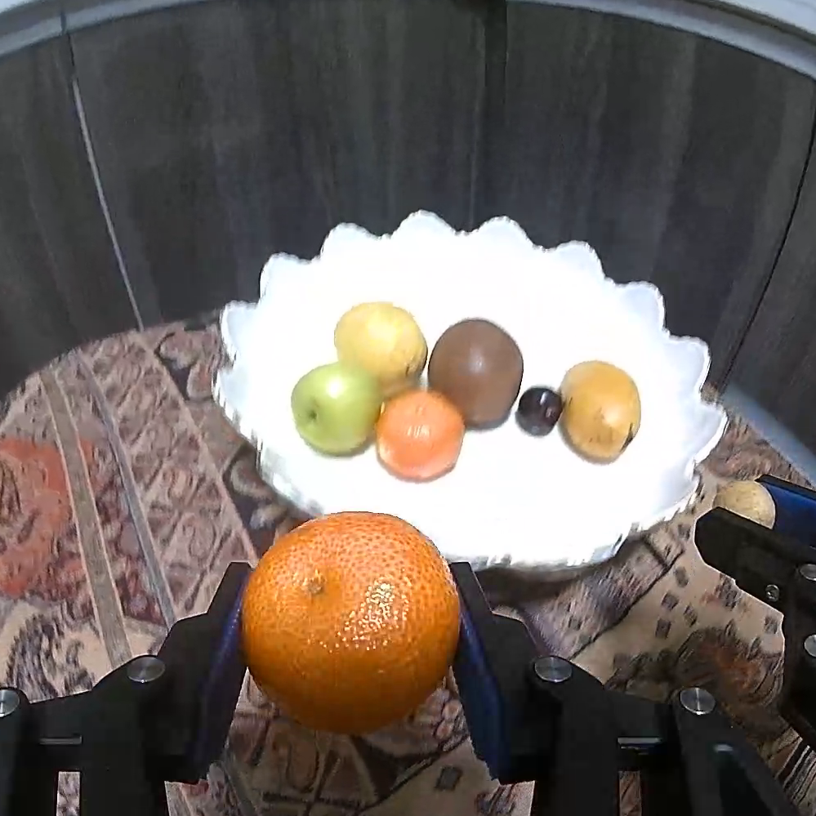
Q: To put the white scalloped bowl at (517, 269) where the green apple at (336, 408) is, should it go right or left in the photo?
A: Left
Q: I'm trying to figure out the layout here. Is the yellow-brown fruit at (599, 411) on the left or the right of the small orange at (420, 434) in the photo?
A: Right
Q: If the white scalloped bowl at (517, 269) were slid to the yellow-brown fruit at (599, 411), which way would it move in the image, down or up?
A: Down
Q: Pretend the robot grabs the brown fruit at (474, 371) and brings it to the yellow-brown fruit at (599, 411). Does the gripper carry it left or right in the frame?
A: Right
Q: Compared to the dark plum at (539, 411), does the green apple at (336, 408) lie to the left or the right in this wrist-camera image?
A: Left
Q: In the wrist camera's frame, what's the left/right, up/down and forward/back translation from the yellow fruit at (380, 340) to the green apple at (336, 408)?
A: 24 mm left; 40 mm down; 22 mm back
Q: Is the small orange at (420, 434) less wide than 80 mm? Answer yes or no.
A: Yes
